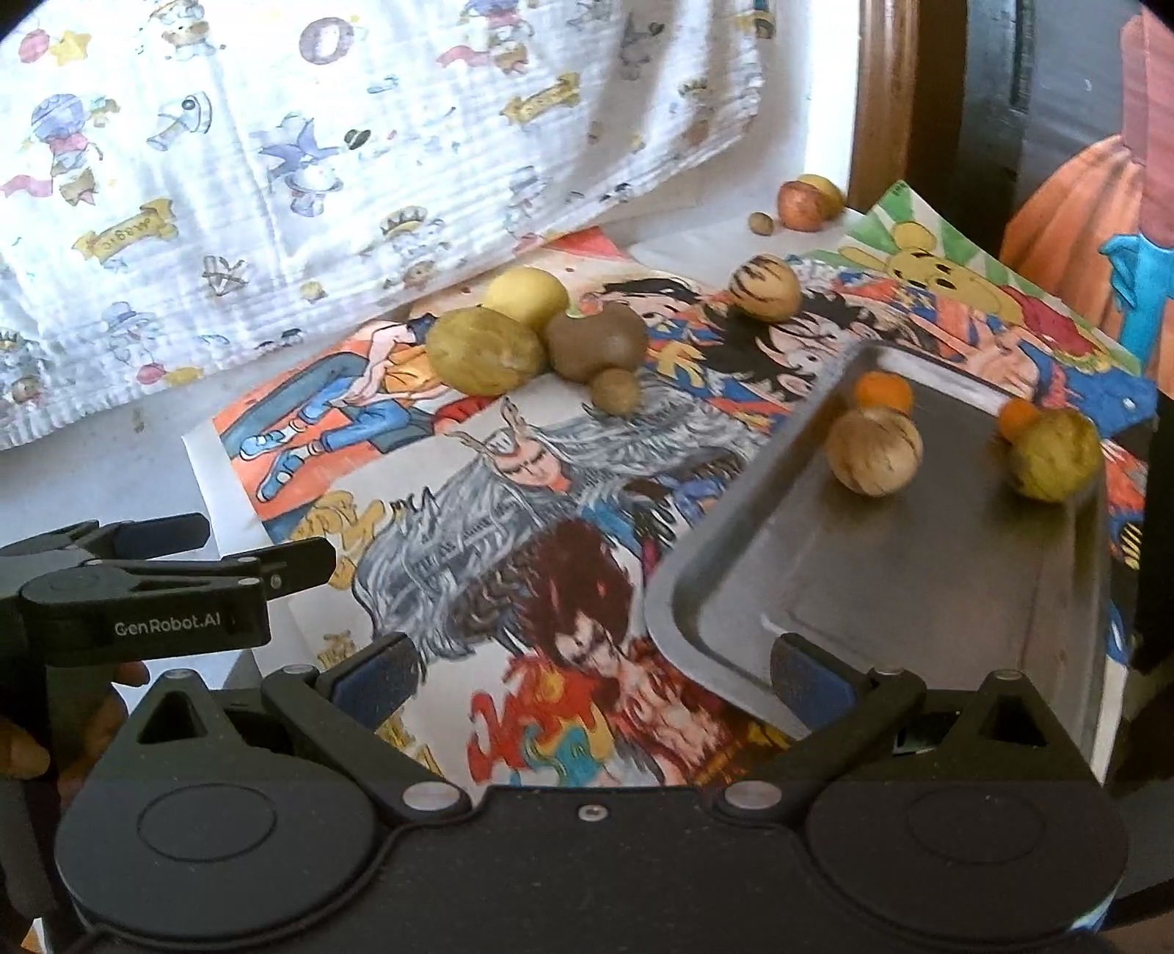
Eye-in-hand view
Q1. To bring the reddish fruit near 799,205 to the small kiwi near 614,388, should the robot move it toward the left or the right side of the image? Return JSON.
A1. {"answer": "left"}

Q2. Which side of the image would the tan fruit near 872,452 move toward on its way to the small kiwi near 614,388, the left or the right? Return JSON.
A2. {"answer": "left"}

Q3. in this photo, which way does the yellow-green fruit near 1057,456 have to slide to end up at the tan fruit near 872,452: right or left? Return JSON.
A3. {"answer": "left"}

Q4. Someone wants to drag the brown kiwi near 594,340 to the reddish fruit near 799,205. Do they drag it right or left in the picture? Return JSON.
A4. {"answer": "right"}

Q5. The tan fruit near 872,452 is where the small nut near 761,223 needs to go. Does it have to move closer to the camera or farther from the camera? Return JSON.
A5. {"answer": "closer"}

